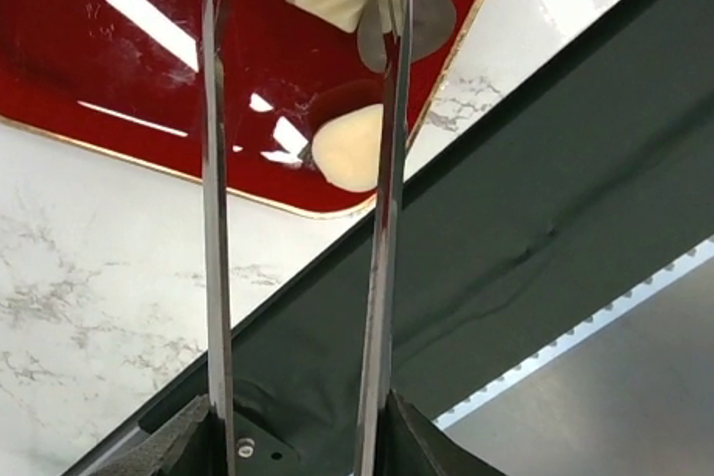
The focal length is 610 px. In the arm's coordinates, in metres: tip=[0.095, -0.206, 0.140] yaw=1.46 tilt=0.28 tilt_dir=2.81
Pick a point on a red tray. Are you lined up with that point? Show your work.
Red tray: pixel (34, 36)
Going straight down, the gripper lands at: (281, 213)
Offset right in the image ≈ -0.085 m
Offset up in the image ≈ 0.064 m
Image right, in the arm's axes = (cos(yaw), sin(yaw)) = (cos(1.46), sin(1.46)) = (0.111, 0.994)
Image up, in the arm's axes = (-sin(yaw), cos(yaw)) = (-0.994, 0.111)
Move = offset right * image right + offset up * image up = -0.085 * (0.111, 0.994) + 0.064 * (-0.994, 0.111) = (-0.073, -0.077) m
Target = tip + move = (0.095, -0.206) + (-0.073, -0.077) = (0.022, -0.283) m
Length of the move = sqrt((-0.073)^2 + (-0.077)^2) = 0.106 m
Lined up (within 0.02 m)? 0.106 >= 0.02, so no
